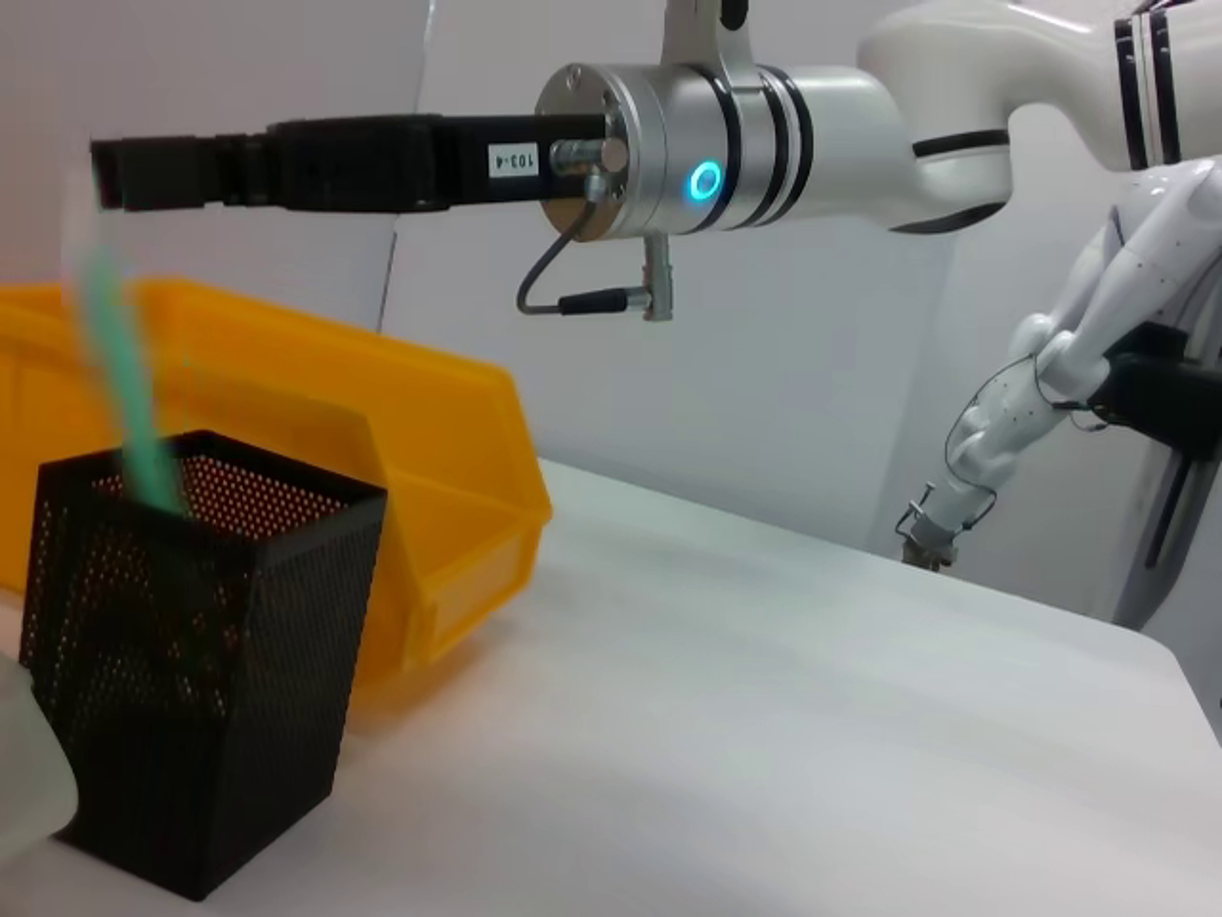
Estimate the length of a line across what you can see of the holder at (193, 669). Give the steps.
Real size ≈ 13.7 cm
Opposite edges: (137, 878), (223, 435)
Apparent size = √((223 − 137)² + (878 − 435)²) = 451 px
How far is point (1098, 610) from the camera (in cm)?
209.0
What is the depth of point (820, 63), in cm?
80.3
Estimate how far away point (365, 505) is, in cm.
35.3
